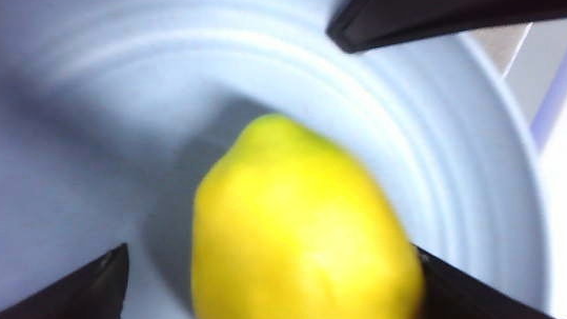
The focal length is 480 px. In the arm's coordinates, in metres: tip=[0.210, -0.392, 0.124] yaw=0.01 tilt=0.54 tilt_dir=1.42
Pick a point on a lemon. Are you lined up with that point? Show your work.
Lemon: pixel (300, 278)
Going straight down, the gripper lands at: (269, 277)
Gap right in the picture ≈ 0.004 m
Gap up in the picture ≈ 0.001 m
Picture right, in the arm's axes = (cos(yaw), sin(yaw)) = (cos(0.01), sin(0.01)) = (1.000, 0.010)
Picture up, in the arm's axes = (-sin(yaw), cos(yaw)) = (-0.010, 1.000)
Move = gap right × picture right + gap up × picture up = 0.004 × (1.000, 0.010) + 0.001 × (-0.010, 1.000) = (0.004, 0.001) m
Goal = tip + move = (0.210, -0.392) + (0.004, 0.001) = (0.214, -0.391) m
Length of the move = √(0.004² + 0.001²) = 0.004 m
Lined up (within 0.02 m)? 0.004 < 0.02, so yes
